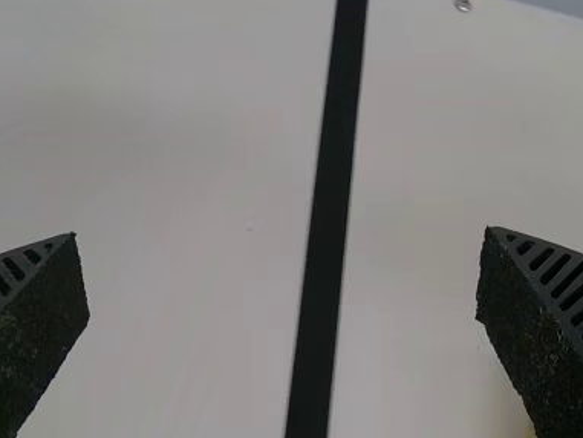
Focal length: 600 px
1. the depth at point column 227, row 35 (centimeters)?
42.8 centimeters.
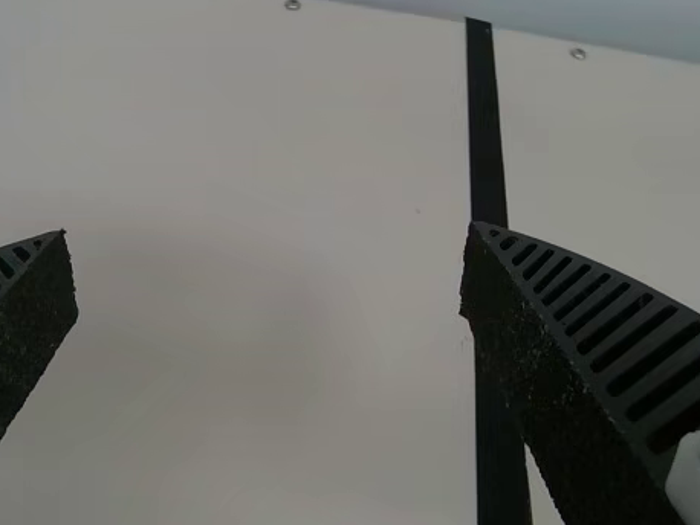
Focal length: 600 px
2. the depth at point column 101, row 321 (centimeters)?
31.9 centimeters.
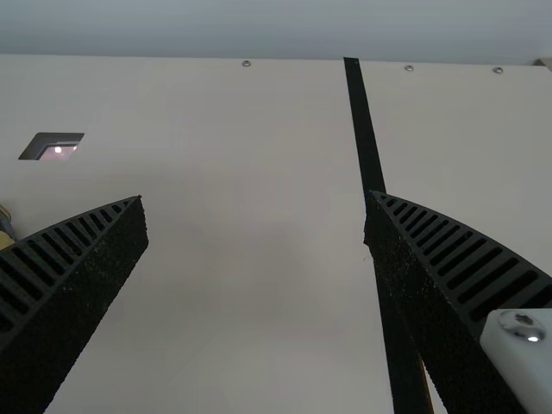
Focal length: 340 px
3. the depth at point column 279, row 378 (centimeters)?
25.7 centimeters.
